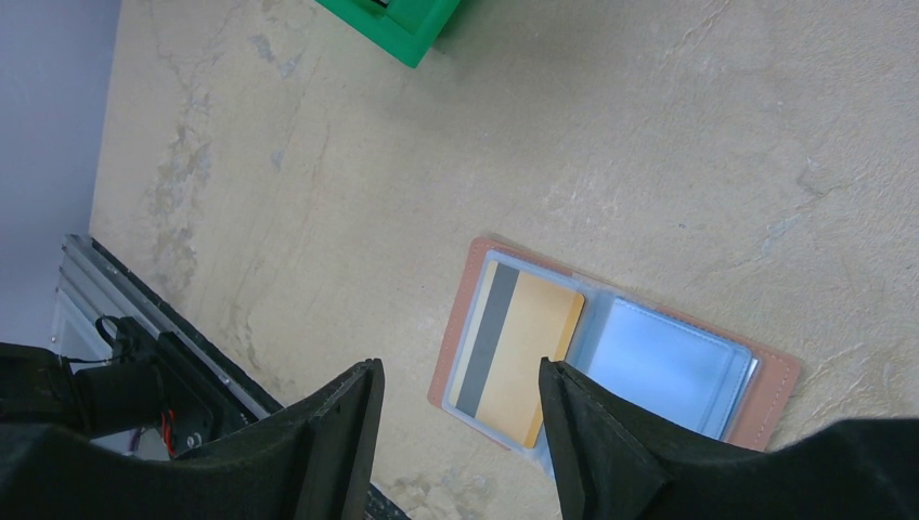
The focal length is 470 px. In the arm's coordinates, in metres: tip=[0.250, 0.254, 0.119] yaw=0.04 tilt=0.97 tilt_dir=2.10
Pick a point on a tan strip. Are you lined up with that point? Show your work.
Tan strip: pixel (541, 309)
Spot straight below the gripper: (573, 321)
Gap right in the image: about -0.017 m
Gap up in the image: about 0.006 m
Image right, in the arm's axes = (cos(yaw), sin(yaw)) = (cos(0.04), sin(0.04)) = (0.999, 0.040)
Image up, in the arm's axes = (-sin(yaw), cos(yaw)) = (-0.040, 0.999)
Move = gap right * image right + gap up * image up = -0.017 * (0.999, 0.040) + 0.006 * (-0.040, 0.999) = (-0.017, 0.005) m
Target = tip + move = (0.250, 0.254) + (-0.017, 0.005) = (0.233, 0.259) m
Length of the move = sqrt((-0.017)^2 + 0.005^2) = 0.018 m
Lined up (within 0.02 m)? 0.018 < 0.02, so yes
